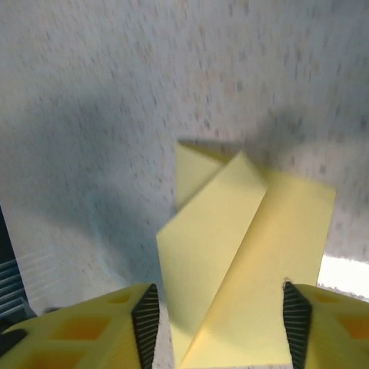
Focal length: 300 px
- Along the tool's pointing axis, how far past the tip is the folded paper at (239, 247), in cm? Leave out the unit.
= 5.4
